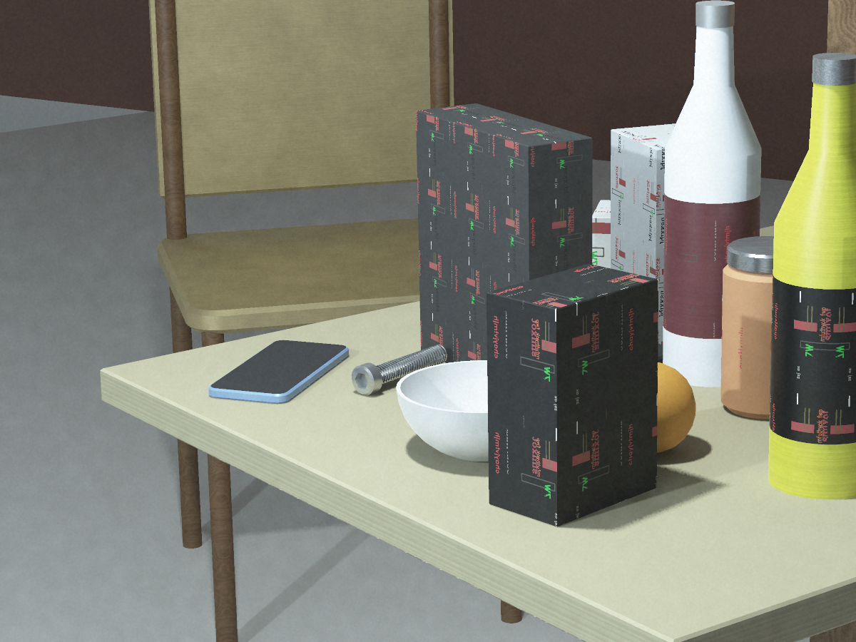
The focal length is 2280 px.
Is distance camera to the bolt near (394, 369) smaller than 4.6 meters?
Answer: Yes.
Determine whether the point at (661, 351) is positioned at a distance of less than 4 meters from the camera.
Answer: Yes.
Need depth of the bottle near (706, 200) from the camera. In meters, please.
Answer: Roughly 1.78 meters.
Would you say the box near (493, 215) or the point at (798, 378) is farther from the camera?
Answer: The box near (493, 215).
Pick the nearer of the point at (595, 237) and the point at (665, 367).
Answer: The point at (665, 367).
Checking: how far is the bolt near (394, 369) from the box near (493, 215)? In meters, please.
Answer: Roughly 0.15 meters.
